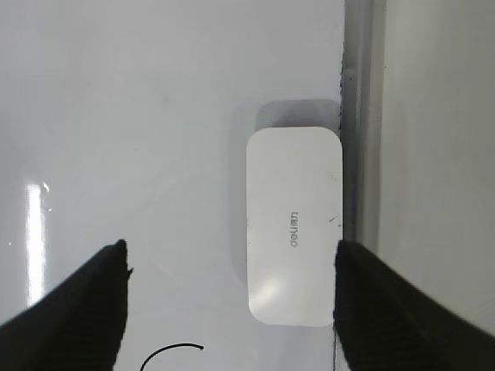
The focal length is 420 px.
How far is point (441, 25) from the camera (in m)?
0.28
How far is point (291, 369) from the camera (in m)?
0.31
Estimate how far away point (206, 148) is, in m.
0.30
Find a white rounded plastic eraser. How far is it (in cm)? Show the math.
Position in the image: (293, 163)
Edges: (294, 127), (294, 324)
Apparent span = 324 - 127 = 197 px
Real span: about 12.9 cm
Depth = focal length * real span / apparent span = 420 * 12.9 / 197 = 27.5 cm
